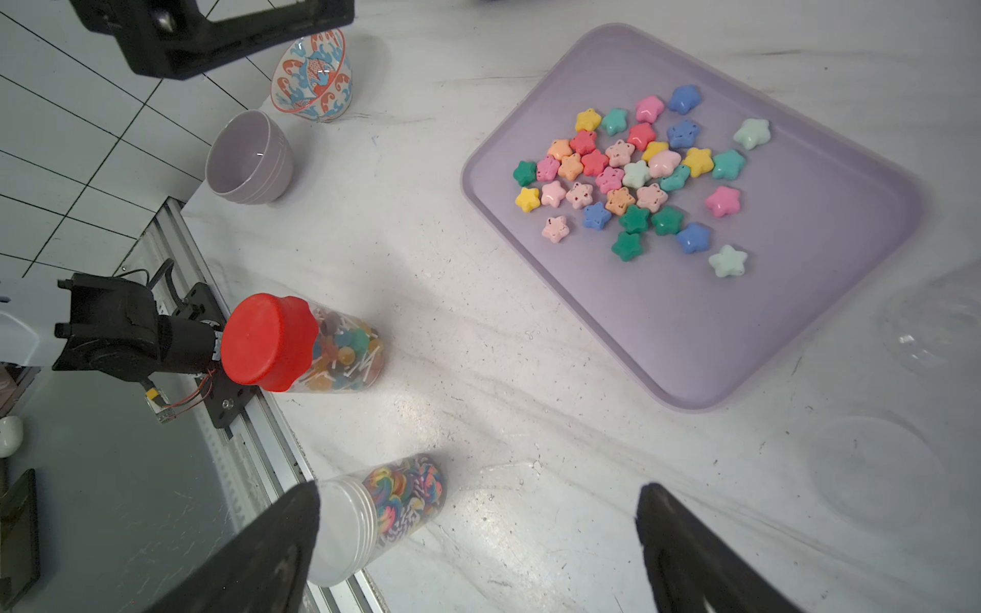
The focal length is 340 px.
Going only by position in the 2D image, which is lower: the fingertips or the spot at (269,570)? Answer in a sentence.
In the 2D image, the spot at (269,570) appears lower than the fingertips.
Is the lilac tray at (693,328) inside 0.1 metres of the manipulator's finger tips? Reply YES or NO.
NO
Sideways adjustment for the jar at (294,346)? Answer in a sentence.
The left/right displacement of the jar at (294,346) relative to the tool tip is 5.4 inches left.
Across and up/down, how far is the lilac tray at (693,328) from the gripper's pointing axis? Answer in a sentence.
Aligning the claw with the lilac tray at (693,328) in gripper coordinates takes 6.6 inches right and 1.8 inches down.
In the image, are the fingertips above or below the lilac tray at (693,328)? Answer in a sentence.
In the image, the fingertips are below the lilac tray at (693,328).
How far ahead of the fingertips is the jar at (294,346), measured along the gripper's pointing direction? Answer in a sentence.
The fingertips would draw even with the jar at (294,346) after a forward move of 6.0 inches.
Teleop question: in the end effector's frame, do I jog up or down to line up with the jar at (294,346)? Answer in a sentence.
To aim directly at the jar at (294,346), the end effector must shift, in its own frame, down.
